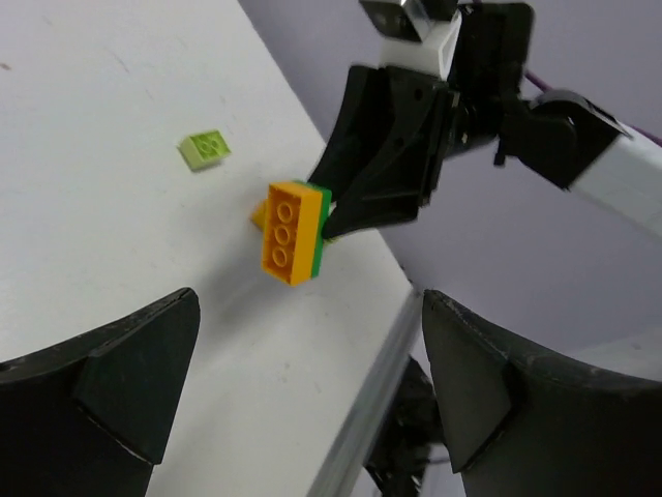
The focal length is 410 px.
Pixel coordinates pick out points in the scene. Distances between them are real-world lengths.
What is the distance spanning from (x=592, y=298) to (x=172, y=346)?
2.430 ft

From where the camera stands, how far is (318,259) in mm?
283

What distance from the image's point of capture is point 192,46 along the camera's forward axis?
0.511 m

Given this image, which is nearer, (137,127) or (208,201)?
(137,127)

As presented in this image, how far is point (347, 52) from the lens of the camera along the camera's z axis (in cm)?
64.8

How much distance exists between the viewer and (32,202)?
0.314m

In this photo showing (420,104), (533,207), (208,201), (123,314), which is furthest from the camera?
(533,207)

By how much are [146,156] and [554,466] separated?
0.424 metres

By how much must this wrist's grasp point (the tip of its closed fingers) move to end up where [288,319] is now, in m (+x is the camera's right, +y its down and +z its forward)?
(-0.036, 0.062, 0.330)

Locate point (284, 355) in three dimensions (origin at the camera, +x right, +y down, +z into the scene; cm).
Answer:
(-4.3, 11.6, 45.7)

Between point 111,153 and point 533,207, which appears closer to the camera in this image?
point 111,153

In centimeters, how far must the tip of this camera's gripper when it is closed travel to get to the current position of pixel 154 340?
5.7

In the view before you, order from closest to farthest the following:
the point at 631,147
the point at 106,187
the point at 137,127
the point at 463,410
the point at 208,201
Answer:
the point at 463,410 < the point at 631,147 < the point at 106,187 < the point at 137,127 < the point at 208,201

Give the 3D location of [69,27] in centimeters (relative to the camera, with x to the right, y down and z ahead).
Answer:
(-24.6, -21.8, 38.9)

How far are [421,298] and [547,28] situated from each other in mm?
459

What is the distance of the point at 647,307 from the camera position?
25.21 inches

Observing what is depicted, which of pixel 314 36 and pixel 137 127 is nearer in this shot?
pixel 137 127

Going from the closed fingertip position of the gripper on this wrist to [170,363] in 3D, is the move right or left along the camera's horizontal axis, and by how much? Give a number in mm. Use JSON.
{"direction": "left", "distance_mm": 41}

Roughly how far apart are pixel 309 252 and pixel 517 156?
0.608 feet

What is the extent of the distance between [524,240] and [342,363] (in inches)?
15.04

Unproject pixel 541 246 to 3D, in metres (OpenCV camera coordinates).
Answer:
(0.361, -0.009, 0.668)

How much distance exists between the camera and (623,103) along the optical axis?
530mm

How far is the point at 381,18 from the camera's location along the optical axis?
0.273 metres

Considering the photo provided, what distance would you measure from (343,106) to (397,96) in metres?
0.044

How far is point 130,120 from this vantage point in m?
0.406

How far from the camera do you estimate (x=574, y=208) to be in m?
0.619

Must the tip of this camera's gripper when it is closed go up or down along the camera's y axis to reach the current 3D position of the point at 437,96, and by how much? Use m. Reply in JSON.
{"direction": "up", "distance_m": 0.117}
